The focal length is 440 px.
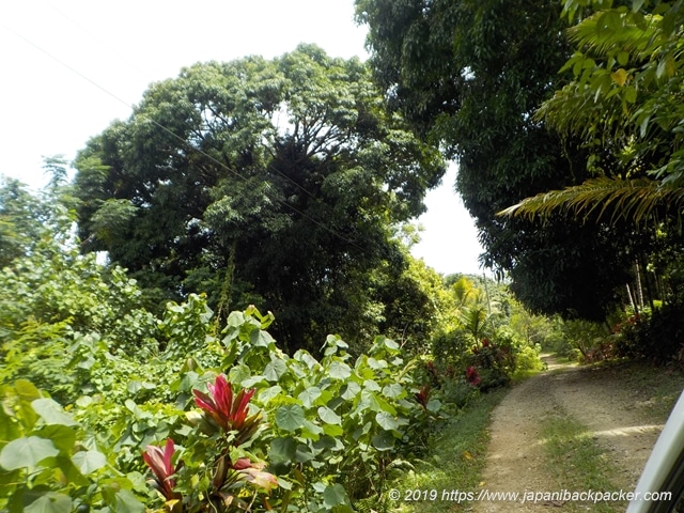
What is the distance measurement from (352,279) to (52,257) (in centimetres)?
949

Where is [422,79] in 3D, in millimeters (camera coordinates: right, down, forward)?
(1438, -3153, 7812)

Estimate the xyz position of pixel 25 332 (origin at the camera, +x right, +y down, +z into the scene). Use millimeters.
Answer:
(-2648, 638, 3662)

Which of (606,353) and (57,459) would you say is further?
(606,353)

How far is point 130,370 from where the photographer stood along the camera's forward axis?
408cm

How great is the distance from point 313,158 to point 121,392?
10.2 metres

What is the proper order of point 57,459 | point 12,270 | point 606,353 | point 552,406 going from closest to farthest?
point 57,459
point 12,270
point 552,406
point 606,353

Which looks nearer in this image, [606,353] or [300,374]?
[300,374]

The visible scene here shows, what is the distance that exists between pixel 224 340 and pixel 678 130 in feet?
9.45

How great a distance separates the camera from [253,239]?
1192cm

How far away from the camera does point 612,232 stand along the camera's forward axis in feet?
23.3

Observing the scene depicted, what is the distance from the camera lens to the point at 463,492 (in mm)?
3326

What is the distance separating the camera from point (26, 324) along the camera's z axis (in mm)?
4082

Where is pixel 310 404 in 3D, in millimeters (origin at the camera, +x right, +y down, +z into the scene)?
(-166, 782, 2314)

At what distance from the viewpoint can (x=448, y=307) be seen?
61.0ft

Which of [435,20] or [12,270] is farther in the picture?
[435,20]

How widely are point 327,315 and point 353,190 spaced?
12.6ft

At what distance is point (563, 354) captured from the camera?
21125mm

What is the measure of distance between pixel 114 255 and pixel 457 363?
9201mm

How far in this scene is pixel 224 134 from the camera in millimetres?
11047

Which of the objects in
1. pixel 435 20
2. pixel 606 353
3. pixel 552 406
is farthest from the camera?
pixel 606 353

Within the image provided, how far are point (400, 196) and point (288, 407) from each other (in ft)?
37.5

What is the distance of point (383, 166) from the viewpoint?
11664 millimetres
